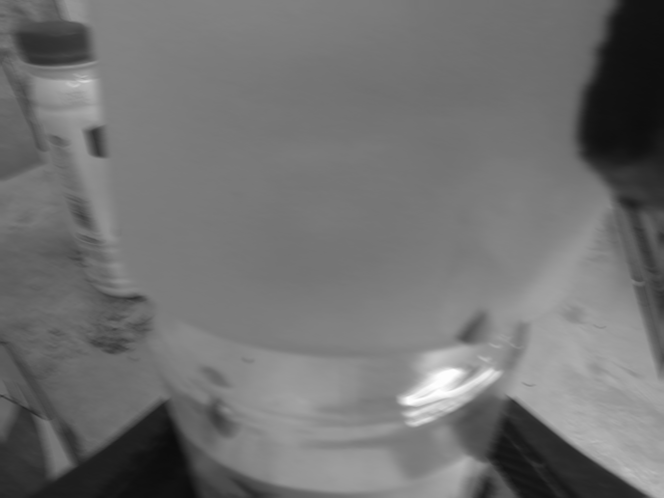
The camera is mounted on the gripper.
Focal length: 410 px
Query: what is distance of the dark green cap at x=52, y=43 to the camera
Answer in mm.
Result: 233 mm
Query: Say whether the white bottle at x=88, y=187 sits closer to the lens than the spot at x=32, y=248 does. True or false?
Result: true
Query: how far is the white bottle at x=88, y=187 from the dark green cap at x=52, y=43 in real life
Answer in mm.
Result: 88 mm
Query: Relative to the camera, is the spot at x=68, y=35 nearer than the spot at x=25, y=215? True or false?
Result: true
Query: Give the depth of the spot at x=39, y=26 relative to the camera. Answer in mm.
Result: 239 mm
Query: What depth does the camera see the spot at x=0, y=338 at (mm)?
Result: 178 mm
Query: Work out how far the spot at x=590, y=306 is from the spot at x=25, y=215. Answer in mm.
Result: 575 mm
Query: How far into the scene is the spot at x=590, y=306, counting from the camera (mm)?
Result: 357 mm
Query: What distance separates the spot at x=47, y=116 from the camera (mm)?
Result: 251 mm
